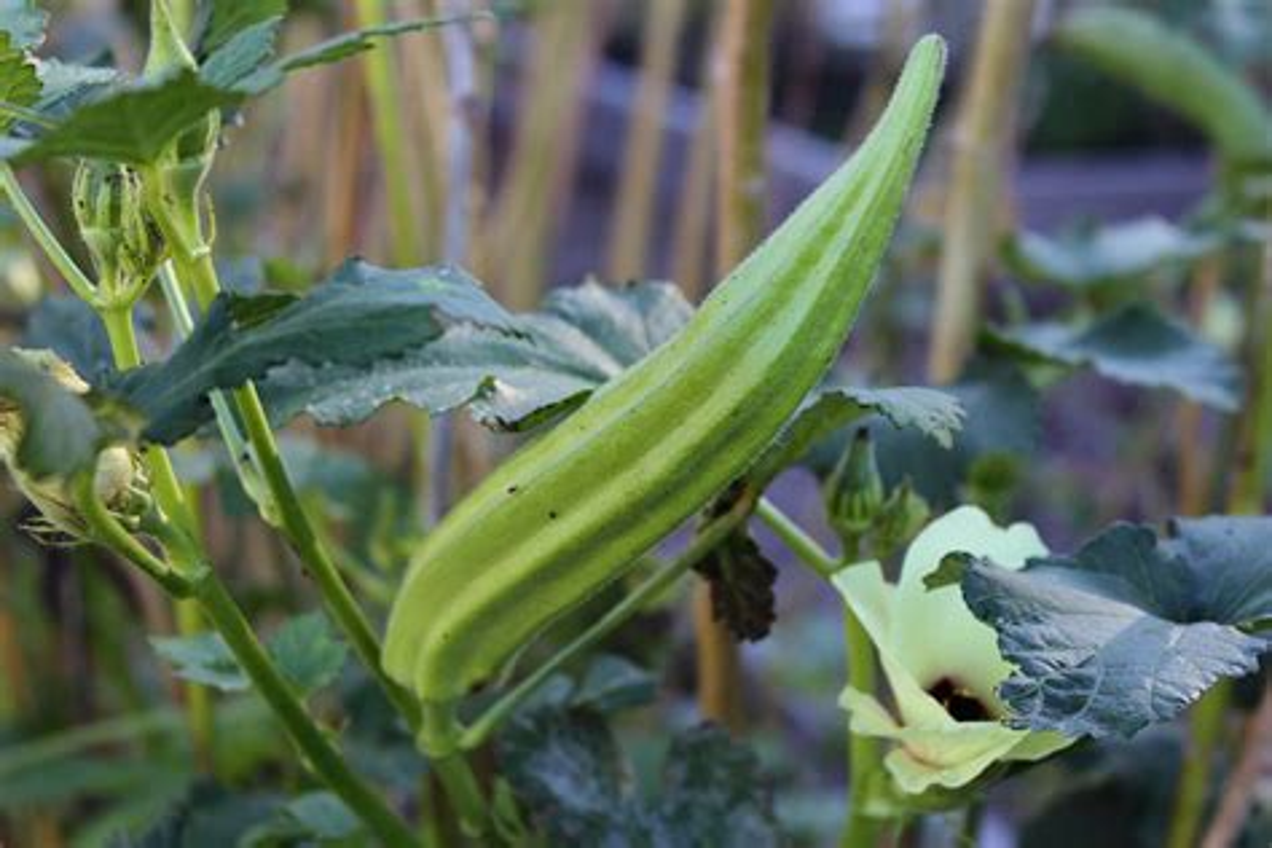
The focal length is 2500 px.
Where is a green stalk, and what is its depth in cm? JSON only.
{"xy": [269, 446], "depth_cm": 44.9}
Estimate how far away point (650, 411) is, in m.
0.448
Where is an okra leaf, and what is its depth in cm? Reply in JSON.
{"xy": [497, 363], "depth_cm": 49.7}
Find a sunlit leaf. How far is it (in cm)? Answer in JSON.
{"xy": [1133, 352], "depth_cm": 65.0}
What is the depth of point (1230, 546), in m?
0.484
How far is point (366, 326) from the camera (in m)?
0.436
